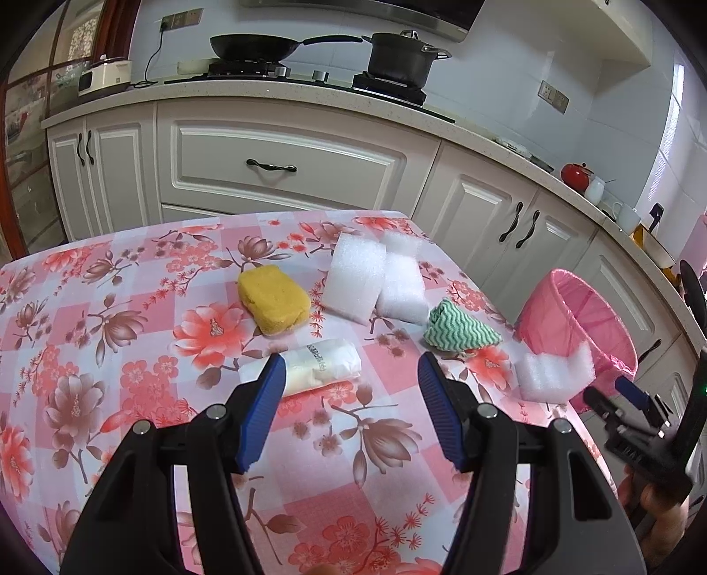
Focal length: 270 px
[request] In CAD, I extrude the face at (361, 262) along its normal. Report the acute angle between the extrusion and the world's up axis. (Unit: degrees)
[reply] 9°.
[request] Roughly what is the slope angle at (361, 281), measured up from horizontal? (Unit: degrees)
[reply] 63°.
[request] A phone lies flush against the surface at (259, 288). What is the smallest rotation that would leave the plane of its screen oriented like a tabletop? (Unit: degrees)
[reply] 2°.
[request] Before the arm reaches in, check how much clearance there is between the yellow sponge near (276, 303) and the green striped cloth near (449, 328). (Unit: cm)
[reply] 11.3 cm.
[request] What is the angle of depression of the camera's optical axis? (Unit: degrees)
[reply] 40°.
